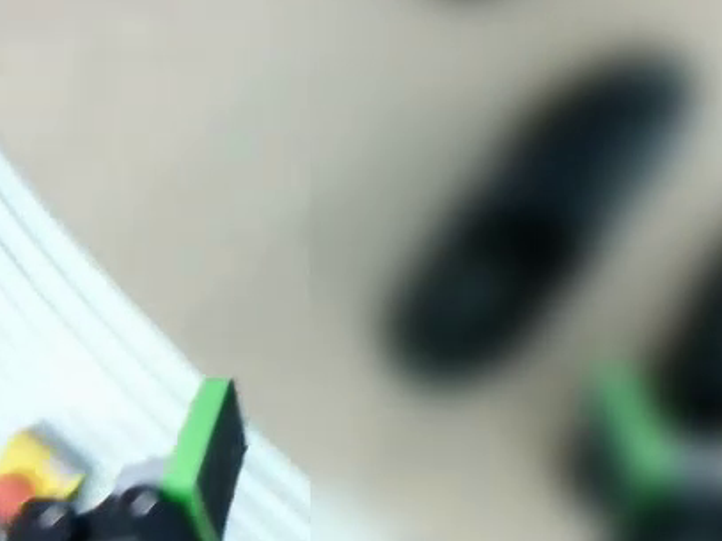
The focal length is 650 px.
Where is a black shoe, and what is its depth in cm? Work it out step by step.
Position in the image: (556, 197)
Opposite edges: (491, 178), (590, 253)
Size in the image = √((590 - 491)² + (253 - 178)²) = 124 px
True size ≈ 8.5 cm
Distance from the camera = focal length · true size / size in the image = 650 · 8.5 / 124 = 44.6 cm
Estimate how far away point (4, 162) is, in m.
0.547
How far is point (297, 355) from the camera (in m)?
0.415
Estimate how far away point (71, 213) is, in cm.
41.4
